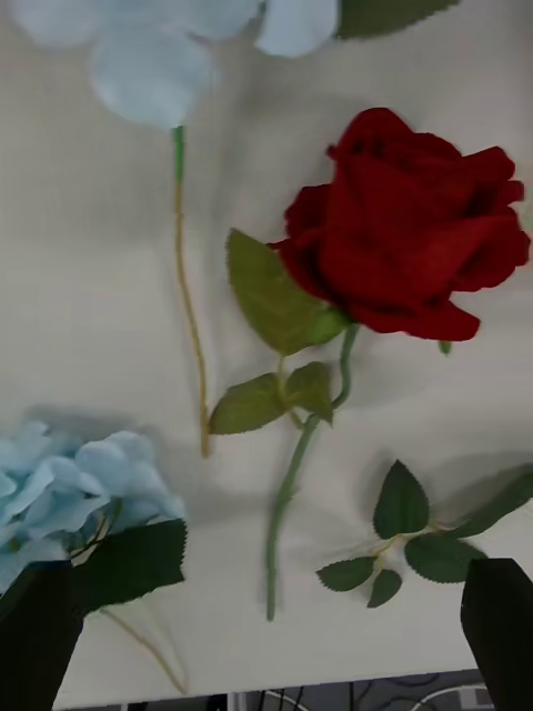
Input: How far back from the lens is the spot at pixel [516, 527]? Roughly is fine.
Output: about 263mm
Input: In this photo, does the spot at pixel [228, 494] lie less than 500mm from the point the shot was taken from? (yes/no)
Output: yes
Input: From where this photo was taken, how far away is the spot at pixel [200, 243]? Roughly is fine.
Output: about 211mm
